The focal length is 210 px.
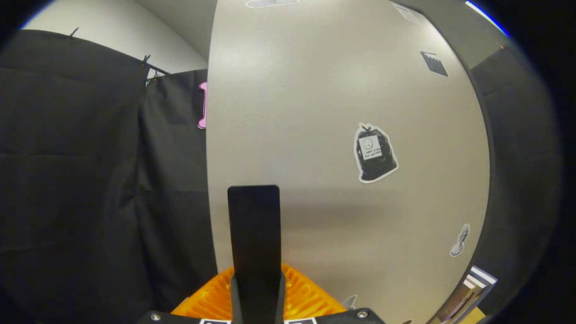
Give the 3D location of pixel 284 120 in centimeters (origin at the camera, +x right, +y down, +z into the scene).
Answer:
(-0.2, -3.9, 16.7)

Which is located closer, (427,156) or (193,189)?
(427,156)

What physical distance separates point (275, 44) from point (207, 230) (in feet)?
2.68

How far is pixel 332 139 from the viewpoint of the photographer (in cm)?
16.9

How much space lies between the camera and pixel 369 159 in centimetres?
17.0

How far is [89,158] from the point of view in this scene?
0.55 meters

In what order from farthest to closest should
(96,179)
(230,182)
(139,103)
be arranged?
(139,103)
(96,179)
(230,182)

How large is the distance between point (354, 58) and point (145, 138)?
3.334 feet

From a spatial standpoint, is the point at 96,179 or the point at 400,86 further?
the point at 96,179

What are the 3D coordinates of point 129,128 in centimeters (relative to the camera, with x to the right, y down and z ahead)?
(-77.7, -21.7, 79.5)

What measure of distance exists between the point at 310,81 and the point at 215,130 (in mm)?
97

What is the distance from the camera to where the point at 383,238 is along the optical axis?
165 millimetres

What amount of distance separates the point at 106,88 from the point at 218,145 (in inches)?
39.98

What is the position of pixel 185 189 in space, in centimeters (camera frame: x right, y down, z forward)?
(-43.9, 13.2, 79.8)

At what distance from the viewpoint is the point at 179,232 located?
74.6 cm

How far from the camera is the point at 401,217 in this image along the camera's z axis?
168 millimetres

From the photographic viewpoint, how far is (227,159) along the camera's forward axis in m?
0.16

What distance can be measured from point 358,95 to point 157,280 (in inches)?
43.41

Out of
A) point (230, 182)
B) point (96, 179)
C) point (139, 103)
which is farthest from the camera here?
point (139, 103)

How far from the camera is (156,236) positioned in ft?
2.39

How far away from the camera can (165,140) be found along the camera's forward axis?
86.3cm

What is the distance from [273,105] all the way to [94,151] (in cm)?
89.3
